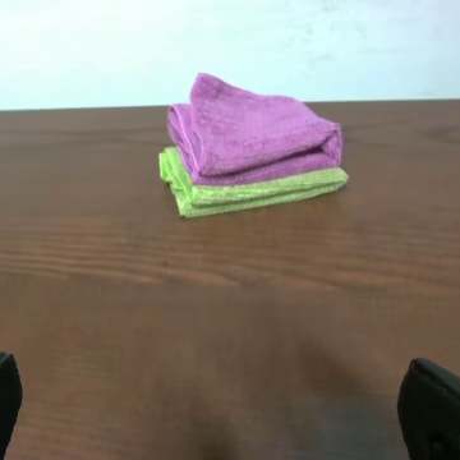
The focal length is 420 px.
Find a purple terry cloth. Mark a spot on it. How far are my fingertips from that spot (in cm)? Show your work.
Where the fingertips would meet: pixel (202, 377), depth ~ 9.5 cm
Purple terry cloth: pixel (252, 138), depth ~ 36.9 cm
Ahead = object depth - fingertip depth = 36.9 - 9.5 = 27.4 cm
Right of the fingertips ~ 4.2 cm
Down from the fingertips ~ -11.5 cm
Distance = sqrt(ahead**2 + right**2 + down**2) = sqrt(27.4**2 + 4.2**2 + (-11.5)**2) = 30.0 cm
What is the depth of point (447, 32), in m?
0.524
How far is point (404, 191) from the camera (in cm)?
39.3
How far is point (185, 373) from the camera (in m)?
0.262
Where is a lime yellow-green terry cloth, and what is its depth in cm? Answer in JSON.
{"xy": [205, 199], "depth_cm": 37.1}
